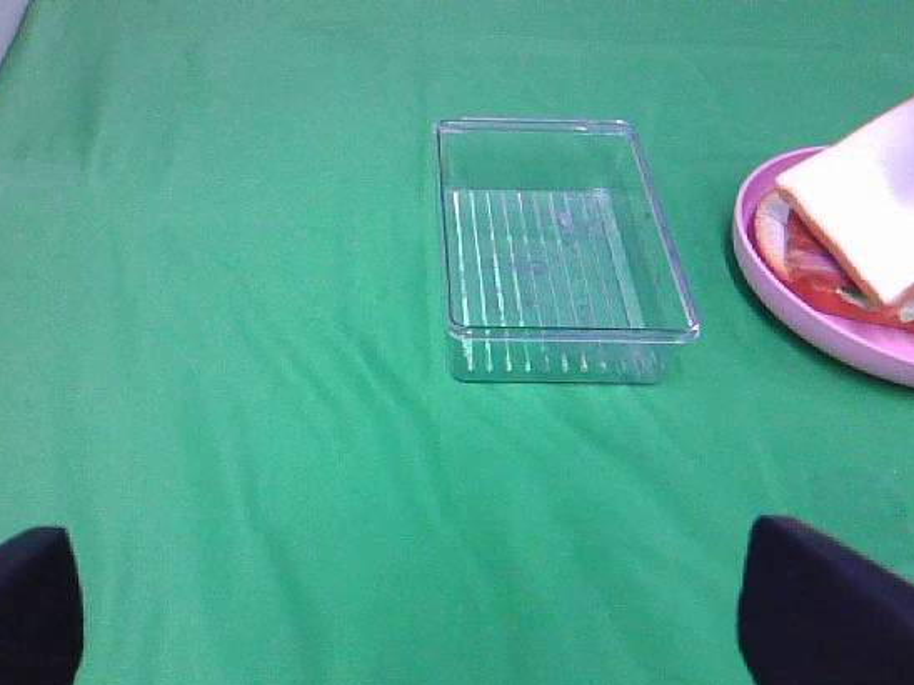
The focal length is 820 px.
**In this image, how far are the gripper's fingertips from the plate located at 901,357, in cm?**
43.3 cm

